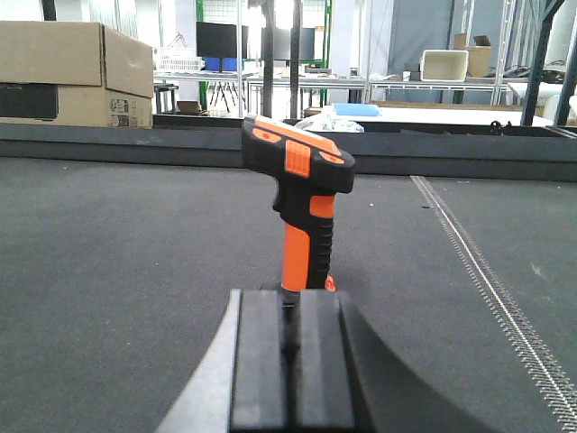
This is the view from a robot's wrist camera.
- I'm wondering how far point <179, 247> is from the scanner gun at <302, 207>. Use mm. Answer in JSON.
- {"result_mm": 250}
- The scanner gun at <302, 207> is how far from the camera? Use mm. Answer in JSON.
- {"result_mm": 385}
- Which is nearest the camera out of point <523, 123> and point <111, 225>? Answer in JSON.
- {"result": "point <111, 225>"}
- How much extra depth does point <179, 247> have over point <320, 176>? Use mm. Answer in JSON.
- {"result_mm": 216}
